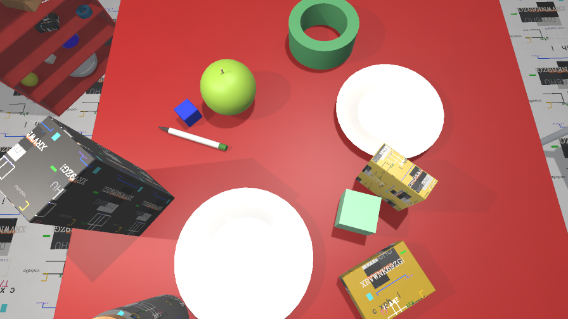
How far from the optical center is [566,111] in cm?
140.5

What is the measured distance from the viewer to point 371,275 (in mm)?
373

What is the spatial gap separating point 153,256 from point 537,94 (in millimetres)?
1797

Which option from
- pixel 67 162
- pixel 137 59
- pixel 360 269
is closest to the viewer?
pixel 67 162

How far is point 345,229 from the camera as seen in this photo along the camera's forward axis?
16.49 inches

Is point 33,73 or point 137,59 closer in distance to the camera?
point 137,59

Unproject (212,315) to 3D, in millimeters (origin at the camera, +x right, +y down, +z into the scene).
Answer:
(-92, 200, 379)

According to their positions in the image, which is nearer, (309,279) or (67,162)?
(67,162)

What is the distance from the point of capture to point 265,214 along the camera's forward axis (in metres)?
0.424

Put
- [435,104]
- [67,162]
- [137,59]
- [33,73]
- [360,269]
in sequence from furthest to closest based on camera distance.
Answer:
1. [33,73]
2. [137,59]
3. [435,104]
4. [360,269]
5. [67,162]

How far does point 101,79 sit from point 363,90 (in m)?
1.533

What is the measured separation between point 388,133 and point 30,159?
43.8cm

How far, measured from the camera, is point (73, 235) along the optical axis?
1.414 feet

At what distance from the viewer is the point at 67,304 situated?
40.3 centimetres

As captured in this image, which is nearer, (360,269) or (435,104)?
(360,269)

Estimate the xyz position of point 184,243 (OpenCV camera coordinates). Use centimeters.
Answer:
(-13.6, 11.6, 40.7)

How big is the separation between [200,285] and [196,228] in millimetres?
74

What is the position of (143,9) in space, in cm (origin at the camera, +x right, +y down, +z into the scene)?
(-26.4, -28.3, 55.8)

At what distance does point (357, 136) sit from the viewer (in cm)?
45.1

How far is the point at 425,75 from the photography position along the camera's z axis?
496 millimetres

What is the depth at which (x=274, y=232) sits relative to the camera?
0.420 metres

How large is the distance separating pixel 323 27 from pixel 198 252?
1.413ft

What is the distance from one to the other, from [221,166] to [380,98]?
277 mm
